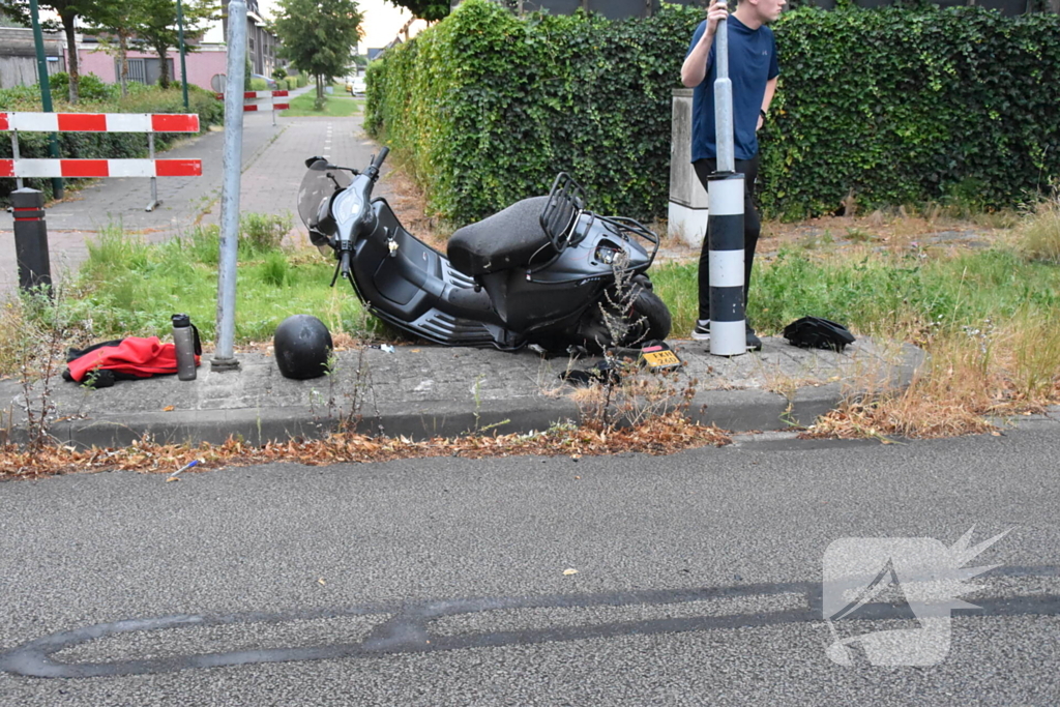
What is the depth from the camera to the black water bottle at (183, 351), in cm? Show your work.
Edges: (181, 313), (188, 380)
Real size across the view ≈ 35.3 cm
Apparent size = √((188 − 181)² + (380 − 313)²) = 67 px
Focal length ≈ 1050 px
Distance = focal length × real size ÷ apparent size = 1050 × 35.3 ÷ 67 = 553.2 cm
